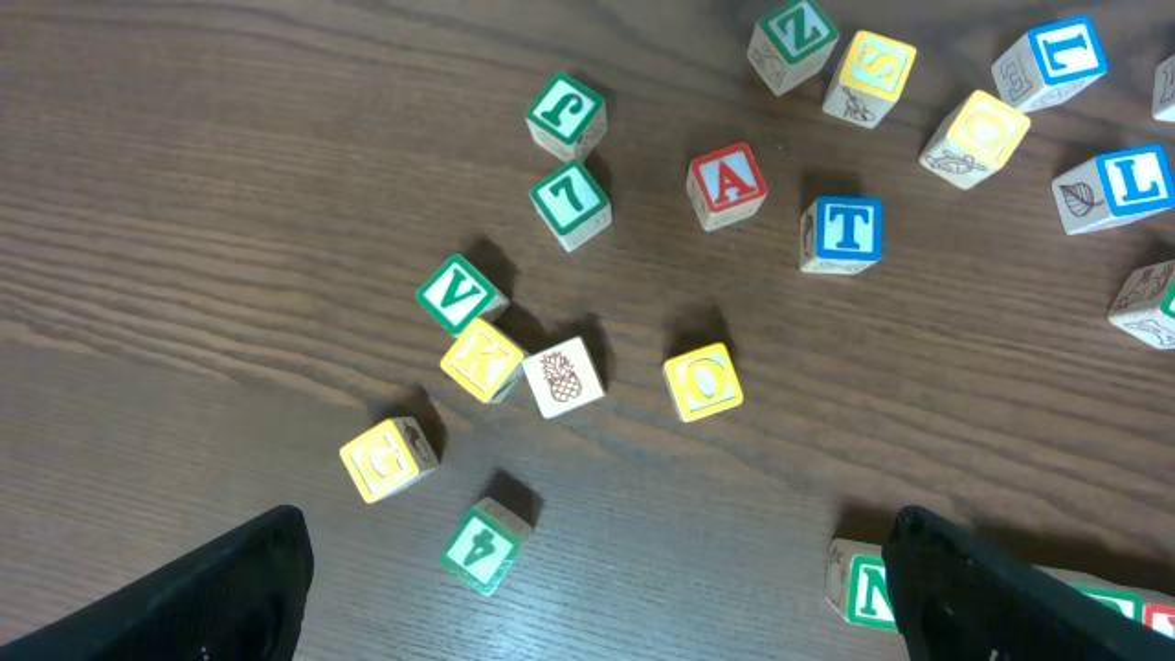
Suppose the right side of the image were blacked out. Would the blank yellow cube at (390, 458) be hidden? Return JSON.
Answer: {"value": "no"}
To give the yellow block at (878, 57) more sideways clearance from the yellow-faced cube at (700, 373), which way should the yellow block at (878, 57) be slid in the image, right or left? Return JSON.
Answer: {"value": "right"}
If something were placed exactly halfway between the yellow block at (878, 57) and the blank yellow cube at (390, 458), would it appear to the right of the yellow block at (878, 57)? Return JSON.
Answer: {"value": "no"}
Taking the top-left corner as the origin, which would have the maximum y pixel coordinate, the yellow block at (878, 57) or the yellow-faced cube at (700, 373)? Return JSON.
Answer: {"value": "the yellow-faced cube"}
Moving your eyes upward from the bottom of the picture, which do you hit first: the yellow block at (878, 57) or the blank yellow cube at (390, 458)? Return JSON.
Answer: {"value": "the blank yellow cube"}
